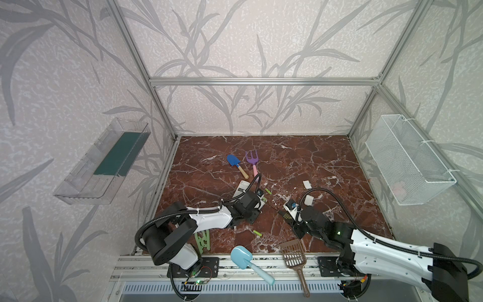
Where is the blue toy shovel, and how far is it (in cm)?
(233, 160), 112.6 cm
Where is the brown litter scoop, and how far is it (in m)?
(293, 251), 0.797 m
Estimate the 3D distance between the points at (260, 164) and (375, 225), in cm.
64.3
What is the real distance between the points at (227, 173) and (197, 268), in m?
0.50
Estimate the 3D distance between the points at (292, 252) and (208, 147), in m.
0.76
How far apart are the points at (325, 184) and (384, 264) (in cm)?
47.9
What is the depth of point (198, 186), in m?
1.01
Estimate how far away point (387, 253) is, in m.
0.49
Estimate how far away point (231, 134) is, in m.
1.29
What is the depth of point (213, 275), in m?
0.73
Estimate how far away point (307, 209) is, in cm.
64.7
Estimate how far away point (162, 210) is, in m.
0.92
